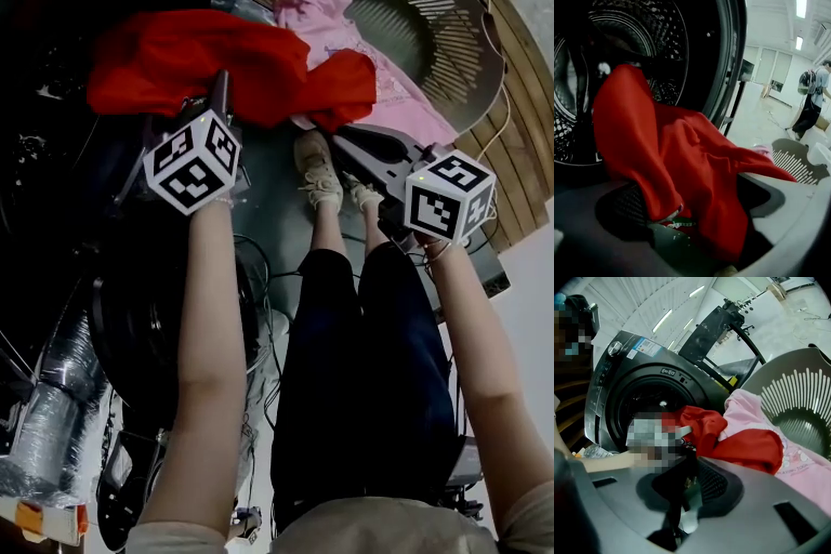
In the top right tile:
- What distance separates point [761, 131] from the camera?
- ~1.31 m
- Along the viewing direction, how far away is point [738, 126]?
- ~1.37 m
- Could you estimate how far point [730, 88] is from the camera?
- ~0.20 m
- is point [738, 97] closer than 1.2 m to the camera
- yep
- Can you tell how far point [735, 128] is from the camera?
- ~1.31 m
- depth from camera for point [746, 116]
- ~1.64 m
